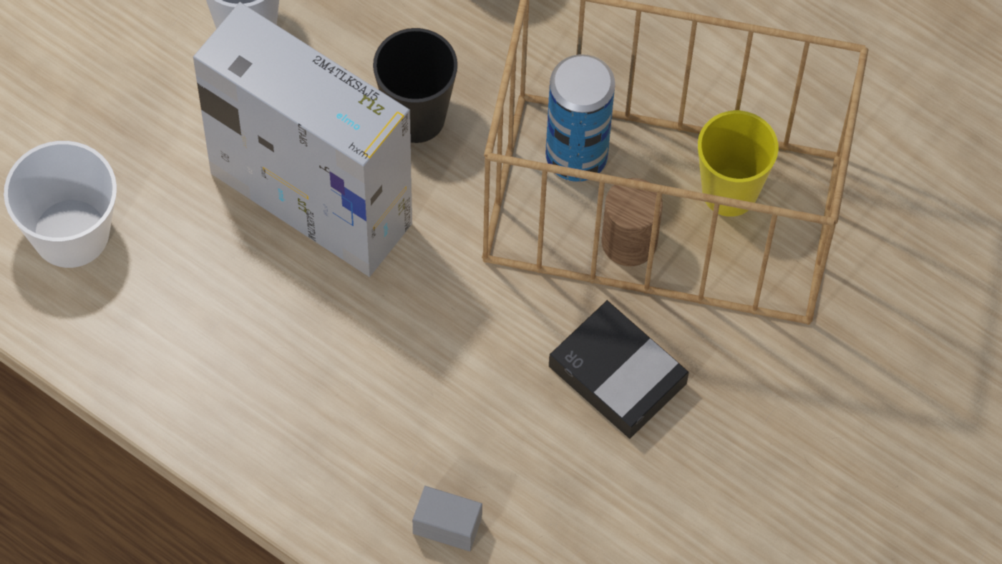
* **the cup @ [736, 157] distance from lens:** 265 cm.
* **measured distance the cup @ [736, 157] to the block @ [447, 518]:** 41 cm.
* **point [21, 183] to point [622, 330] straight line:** 51 cm.
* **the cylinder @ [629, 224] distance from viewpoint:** 256 cm.
